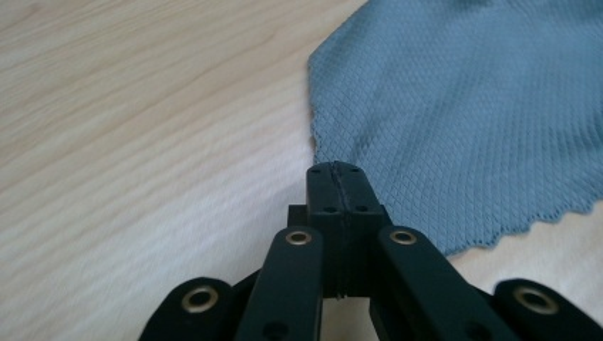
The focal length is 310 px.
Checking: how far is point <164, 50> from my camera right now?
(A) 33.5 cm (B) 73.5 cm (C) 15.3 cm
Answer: (C)
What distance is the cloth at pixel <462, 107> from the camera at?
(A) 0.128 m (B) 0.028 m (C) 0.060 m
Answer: (A)
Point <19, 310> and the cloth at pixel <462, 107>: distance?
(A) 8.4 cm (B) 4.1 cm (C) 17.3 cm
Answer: (C)
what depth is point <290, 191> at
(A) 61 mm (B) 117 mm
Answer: (B)
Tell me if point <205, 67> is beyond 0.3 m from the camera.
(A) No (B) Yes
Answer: (A)
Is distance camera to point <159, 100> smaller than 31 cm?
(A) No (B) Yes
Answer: (B)
